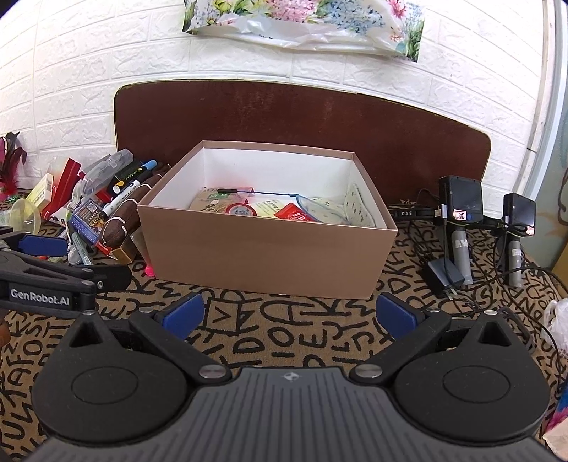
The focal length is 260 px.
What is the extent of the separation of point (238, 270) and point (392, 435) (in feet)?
0.970

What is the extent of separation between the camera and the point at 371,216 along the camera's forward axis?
37.0cm

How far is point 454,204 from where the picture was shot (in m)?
0.380

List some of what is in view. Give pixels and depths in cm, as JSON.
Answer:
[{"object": "brown board", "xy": [302, 114], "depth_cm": 46.4}, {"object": "charger", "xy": [442, 275], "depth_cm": 36.8}]

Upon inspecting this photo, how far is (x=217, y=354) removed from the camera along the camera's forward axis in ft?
0.859

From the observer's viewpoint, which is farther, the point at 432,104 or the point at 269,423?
the point at 432,104

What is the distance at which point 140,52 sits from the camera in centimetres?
38.1

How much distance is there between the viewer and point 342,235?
28.4cm

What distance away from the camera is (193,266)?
1.039ft

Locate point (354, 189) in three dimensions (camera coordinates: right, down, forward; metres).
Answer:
(0.112, -0.073, 0.462)

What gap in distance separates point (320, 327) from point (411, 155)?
0.408m

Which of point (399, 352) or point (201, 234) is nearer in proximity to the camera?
point (399, 352)

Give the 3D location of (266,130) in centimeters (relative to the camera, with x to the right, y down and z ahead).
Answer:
(-4.8, -19.1, 47.9)

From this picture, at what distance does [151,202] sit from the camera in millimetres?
291

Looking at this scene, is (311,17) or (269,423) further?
(311,17)

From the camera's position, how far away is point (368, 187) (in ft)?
1.319

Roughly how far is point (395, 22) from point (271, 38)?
0.226 m

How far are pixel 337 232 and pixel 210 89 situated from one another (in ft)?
1.196
